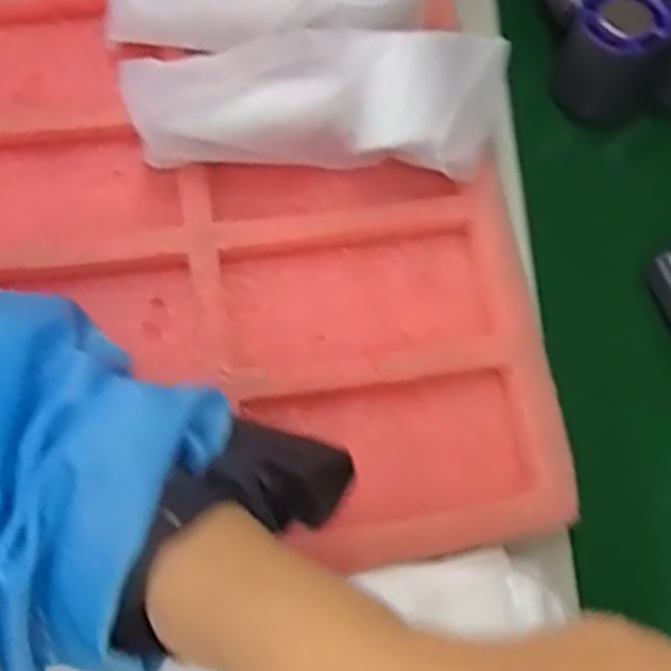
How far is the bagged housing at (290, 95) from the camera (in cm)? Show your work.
Opposite edges: (122, 92), (502, 107)
Physical size ≈ 19.9 cm
Size in pixels = √((502 - 122)² + (107 - 92)²) = 380 px
Focal length ≈ 860 px
Distance from the camera = focal length · physical size / size in pixels = 860 · 19.9 / 380 = 45.0 cm
